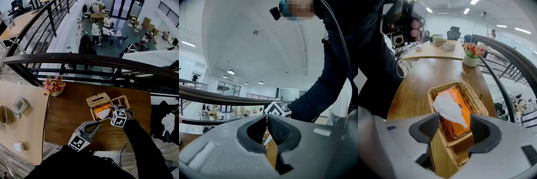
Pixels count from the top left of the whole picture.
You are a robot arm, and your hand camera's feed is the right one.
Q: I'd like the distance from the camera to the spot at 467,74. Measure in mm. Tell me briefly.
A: I'd say 372 mm.
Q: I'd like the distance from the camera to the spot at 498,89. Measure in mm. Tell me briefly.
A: I'd say 1756 mm.
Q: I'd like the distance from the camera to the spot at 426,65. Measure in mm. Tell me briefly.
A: I'd say 426 mm.
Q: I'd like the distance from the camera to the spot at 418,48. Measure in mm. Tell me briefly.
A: I'd say 595 mm.
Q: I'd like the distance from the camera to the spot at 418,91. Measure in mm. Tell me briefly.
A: I'd say 286 mm.
